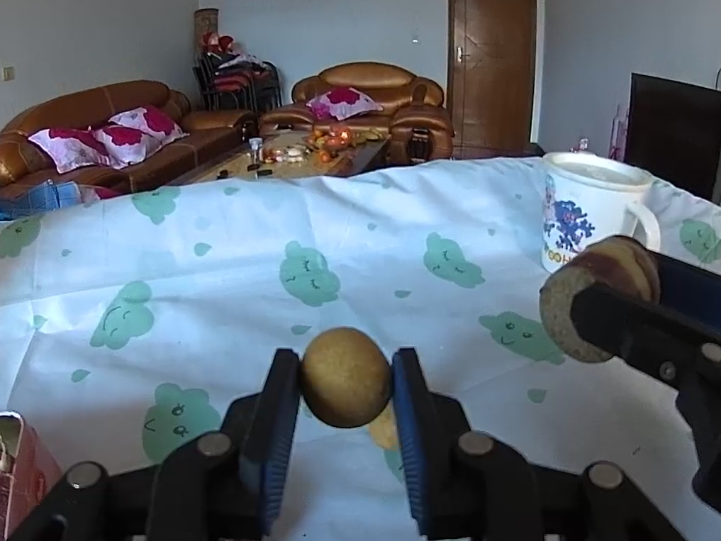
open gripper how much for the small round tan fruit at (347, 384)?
23 millimetres
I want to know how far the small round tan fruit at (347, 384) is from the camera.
106 millimetres
